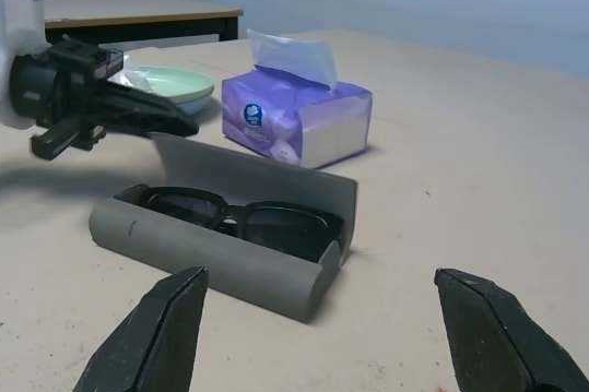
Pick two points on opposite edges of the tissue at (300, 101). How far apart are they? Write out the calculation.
Real size ≈ 14.5 cm
Edge pixels: (222, 90), (369, 112)
Size in pixels = √((369 - 222)² + (112 - 90)²) = 149 px
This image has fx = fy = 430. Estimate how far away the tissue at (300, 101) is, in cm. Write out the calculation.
Distance = focal length · real size / size in pixels = 430 · 14.5 / 149 = 41.8 cm
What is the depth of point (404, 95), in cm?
65.7
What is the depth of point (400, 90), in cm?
69.0
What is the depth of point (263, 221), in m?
0.280
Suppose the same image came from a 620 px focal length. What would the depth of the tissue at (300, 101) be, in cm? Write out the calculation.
Distance = focal length · real size / size in pixels = 620 · 14.5 / 149 = 60.3 cm
